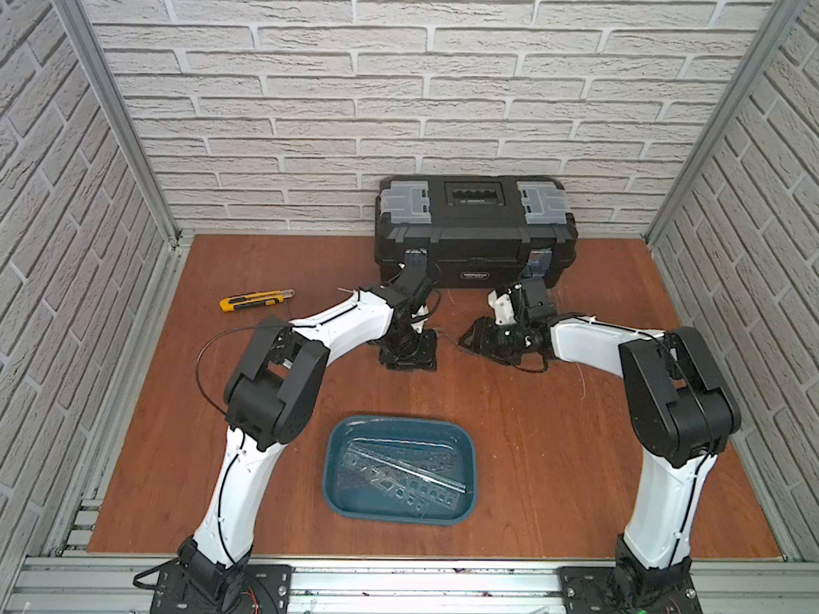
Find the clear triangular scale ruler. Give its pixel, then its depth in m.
(411, 486), 0.854 m
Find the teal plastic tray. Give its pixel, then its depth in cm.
(378, 467), 87.3 cm
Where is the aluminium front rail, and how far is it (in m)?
(325, 595), 0.762 m
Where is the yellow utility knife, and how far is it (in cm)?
(254, 298), 110.3 cm
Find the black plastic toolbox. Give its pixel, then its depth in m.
(508, 232), 1.007 m
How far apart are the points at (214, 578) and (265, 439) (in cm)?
22.0
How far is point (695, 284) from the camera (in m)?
1.105
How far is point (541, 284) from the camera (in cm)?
83.9
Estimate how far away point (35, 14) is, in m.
0.788
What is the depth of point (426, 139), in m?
1.071
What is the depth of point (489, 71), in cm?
95.6
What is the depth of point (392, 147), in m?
1.082
